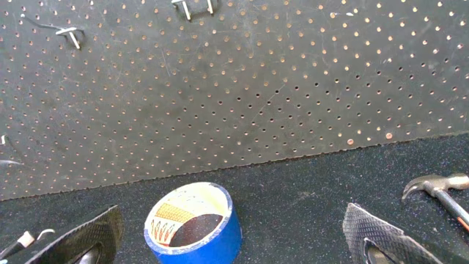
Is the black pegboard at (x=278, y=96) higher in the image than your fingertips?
yes

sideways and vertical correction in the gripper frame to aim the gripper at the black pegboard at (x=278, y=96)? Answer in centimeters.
right: 5.5 cm, down: 3.2 cm

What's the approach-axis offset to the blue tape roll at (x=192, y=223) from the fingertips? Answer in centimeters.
13.3 cm

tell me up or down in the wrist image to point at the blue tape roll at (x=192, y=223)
down

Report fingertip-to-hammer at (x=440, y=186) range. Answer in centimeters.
25.9 cm

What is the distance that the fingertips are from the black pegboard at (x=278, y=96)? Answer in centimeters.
23.9 cm

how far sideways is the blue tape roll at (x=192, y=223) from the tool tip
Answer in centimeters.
left: 5.3 cm

